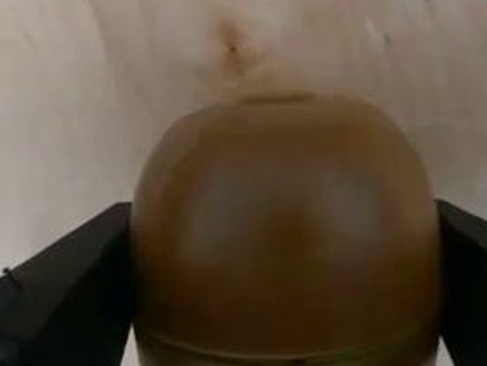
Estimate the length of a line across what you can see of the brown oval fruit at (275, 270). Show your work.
Physical span ≈ 4.5 cm
Edges: (136, 270), (439, 270)
Apparent span = 439 - 136 = 303 px
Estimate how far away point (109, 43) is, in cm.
11.7
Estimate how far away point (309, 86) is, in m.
0.112
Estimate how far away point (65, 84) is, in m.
0.122
